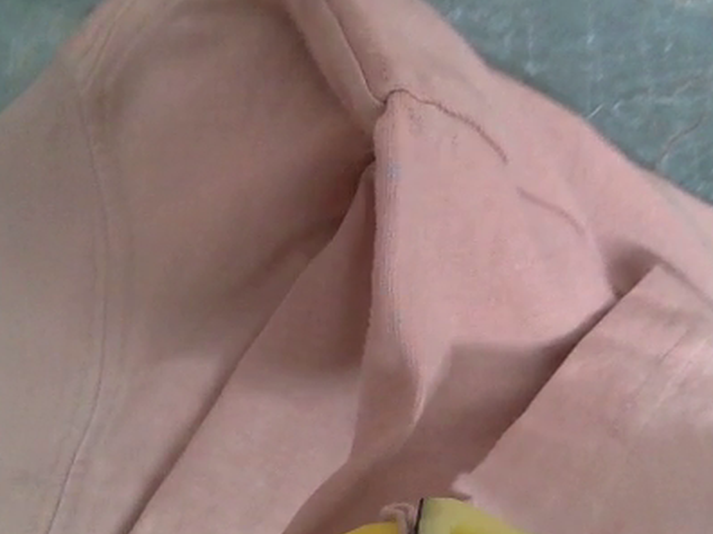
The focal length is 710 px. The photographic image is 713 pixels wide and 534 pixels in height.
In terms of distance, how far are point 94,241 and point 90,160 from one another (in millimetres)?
18

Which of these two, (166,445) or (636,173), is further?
(636,173)

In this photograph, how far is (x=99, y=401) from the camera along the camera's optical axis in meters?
0.167

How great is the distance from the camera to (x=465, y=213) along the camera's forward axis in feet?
0.579

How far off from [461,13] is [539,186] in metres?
0.053

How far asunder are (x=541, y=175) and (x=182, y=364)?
0.362 feet

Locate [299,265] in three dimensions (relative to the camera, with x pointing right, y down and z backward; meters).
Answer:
(-0.014, 0.000, -0.180)

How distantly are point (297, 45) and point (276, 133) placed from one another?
23 millimetres

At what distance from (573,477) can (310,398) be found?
9.2cm

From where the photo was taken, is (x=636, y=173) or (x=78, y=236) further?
(x=636, y=173)

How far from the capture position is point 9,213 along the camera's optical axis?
6.32 inches

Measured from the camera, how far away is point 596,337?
209 millimetres

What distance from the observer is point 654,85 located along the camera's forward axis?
0.223m

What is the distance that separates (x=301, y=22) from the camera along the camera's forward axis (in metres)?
0.171

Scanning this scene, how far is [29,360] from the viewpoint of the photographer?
16.2 centimetres

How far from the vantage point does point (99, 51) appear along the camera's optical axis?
0.541 ft

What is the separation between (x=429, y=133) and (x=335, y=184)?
0.092 feet

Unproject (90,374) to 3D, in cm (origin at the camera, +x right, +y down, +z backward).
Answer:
(-6.1, 2.5, -16.6)

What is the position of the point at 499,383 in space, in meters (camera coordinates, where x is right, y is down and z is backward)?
(0.041, 0.033, -0.200)

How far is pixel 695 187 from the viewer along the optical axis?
0.230 m

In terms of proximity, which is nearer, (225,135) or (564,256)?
(225,135)
